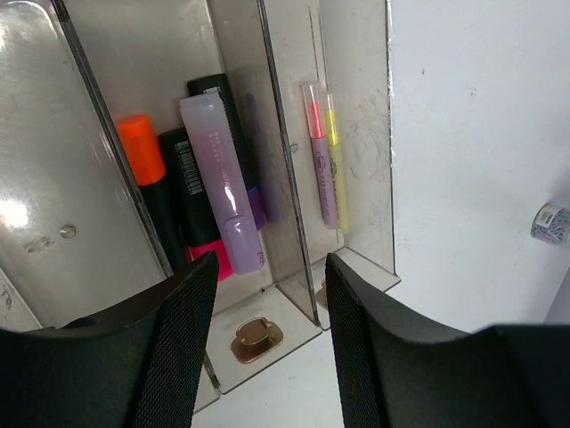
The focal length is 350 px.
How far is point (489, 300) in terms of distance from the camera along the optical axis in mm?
542

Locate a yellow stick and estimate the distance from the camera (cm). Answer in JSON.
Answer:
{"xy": [336, 174], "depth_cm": 27.6}

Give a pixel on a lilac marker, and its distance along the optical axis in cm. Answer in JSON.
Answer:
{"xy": [223, 178], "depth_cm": 20.3}

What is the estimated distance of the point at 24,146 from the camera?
0.174m

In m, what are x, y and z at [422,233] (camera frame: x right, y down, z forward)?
(0.153, 0.019, 0.382)

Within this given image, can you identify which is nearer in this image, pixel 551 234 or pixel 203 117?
pixel 203 117

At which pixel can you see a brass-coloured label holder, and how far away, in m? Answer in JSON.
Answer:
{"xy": [256, 337], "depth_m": 0.251}

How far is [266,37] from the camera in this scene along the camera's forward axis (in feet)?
0.518

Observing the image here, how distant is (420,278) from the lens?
0.414m

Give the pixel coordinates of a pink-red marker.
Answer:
[223,266]

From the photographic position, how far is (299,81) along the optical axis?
0.241 metres

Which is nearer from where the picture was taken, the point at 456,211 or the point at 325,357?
the point at 325,357

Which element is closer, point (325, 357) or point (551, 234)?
point (325, 357)

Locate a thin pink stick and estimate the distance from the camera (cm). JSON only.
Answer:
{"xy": [316, 152], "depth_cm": 26.2}

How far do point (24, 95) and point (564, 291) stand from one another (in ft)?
3.060

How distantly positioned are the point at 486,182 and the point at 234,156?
34.6 centimetres

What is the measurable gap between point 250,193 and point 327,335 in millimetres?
199

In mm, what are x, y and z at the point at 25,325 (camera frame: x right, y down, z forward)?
(-153, 64, 204)

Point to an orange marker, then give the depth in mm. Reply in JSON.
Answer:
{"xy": [143, 153], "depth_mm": 181}

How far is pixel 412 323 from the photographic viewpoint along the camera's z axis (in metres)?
0.077

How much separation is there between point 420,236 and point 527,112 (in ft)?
0.663

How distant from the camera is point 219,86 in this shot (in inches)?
7.86

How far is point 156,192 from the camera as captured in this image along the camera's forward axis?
0.190 m
